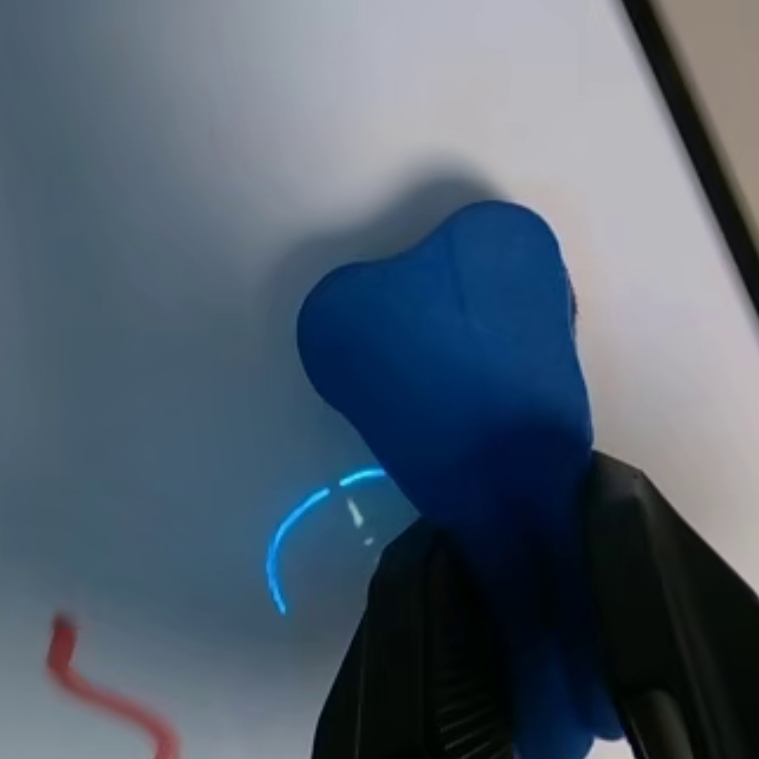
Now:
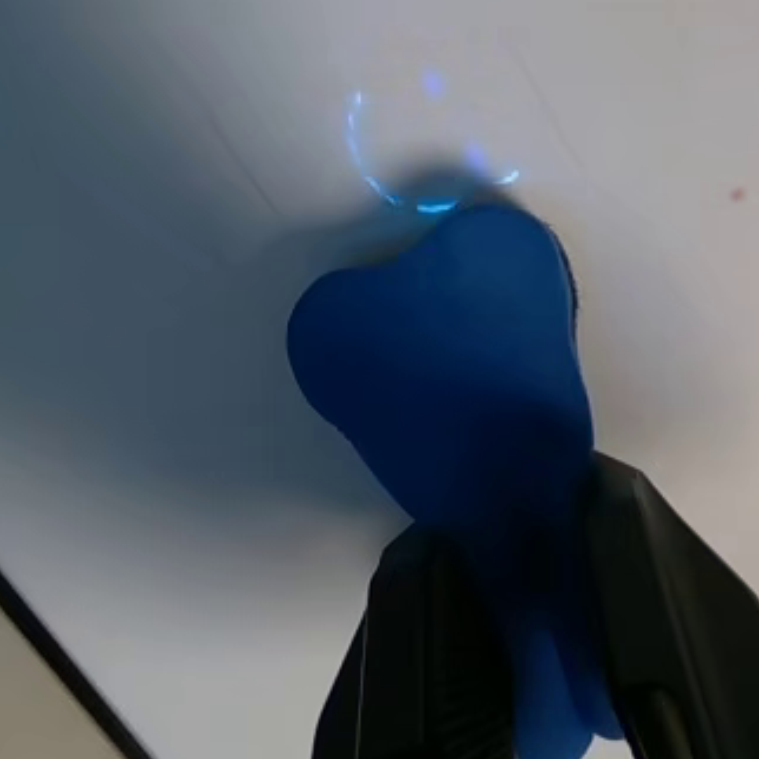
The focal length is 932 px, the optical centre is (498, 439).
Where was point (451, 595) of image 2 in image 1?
on the gripper
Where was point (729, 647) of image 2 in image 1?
on the gripper
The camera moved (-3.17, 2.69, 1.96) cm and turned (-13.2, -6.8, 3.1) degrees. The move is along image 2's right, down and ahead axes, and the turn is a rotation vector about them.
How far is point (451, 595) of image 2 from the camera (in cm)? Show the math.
Same point in image 1: it moves with the camera, so can't triangulate
Estimated depth ≈ 11.6 cm
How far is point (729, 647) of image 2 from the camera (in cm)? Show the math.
Same point in image 1: it moves with the camera, so can't triangulate
Estimated depth ≈ 9.2 cm
